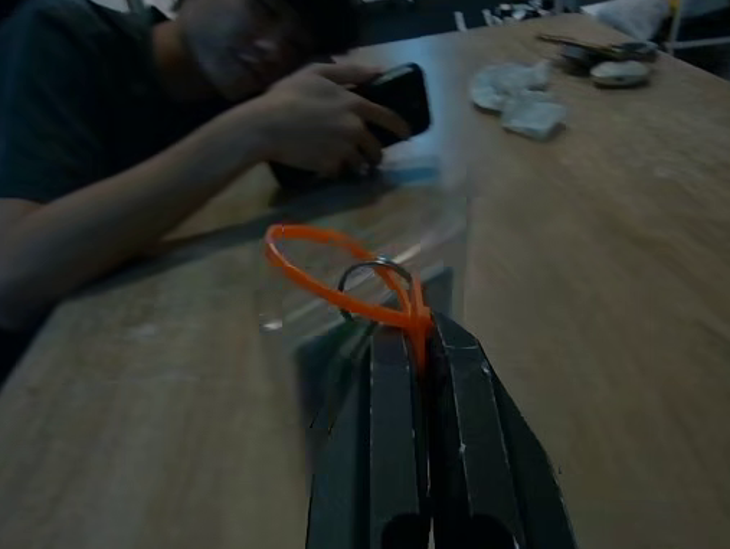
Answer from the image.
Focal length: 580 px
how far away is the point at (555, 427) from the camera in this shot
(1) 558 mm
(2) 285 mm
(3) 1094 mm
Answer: 2
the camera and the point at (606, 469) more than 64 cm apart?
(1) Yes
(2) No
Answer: 2
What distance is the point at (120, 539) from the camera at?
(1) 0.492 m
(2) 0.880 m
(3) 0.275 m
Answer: 3
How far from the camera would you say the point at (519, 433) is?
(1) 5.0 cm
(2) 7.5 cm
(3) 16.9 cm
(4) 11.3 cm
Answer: 2
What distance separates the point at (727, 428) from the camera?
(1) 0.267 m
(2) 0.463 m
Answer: 1
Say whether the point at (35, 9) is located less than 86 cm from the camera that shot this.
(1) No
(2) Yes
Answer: 2
